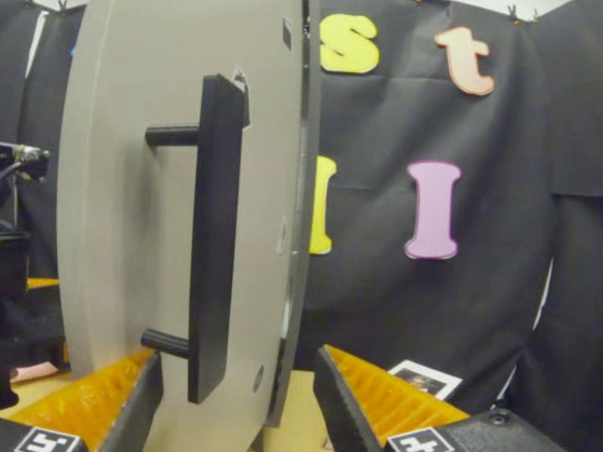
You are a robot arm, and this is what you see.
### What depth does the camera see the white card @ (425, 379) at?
The camera is separated from the white card @ (425, 379) by 637 mm.

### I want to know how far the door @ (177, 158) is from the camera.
The estimated depth of the door @ (177, 158) from the camera is 169 mm.

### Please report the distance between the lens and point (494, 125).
The photo places point (494, 125) at a depth of 879 mm.

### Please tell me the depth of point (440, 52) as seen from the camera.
From where the picture was taken, point (440, 52) is about 880 mm away.

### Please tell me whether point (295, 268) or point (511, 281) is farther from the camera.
In this photo, of point (295, 268) and point (511, 281), the more distant one is point (511, 281).

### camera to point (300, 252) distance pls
The camera is separated from point (300, 252) by 450 mm.

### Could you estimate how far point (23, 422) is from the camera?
The depth of point (23, 422) is 65 mm.

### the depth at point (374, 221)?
By my estimate, point (374, 221) is 934 mm from the camera.

